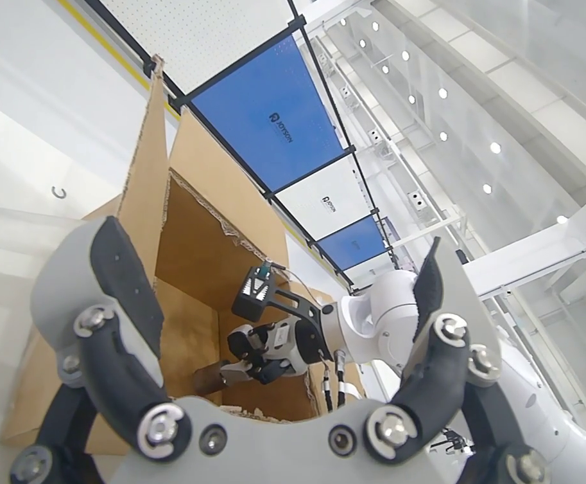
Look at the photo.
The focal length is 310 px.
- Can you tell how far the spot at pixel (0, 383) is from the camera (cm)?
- 24.1 centimeters.
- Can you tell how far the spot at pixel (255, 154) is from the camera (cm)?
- 292.3 centimeters.
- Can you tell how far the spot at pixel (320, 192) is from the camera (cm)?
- 362.5 centimeters.
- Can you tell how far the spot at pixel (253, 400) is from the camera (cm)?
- 46.3 centimeters.
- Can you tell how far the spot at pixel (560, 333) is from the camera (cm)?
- 594.9 centimeters.
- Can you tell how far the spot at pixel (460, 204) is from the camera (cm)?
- 653.2 centimeters.
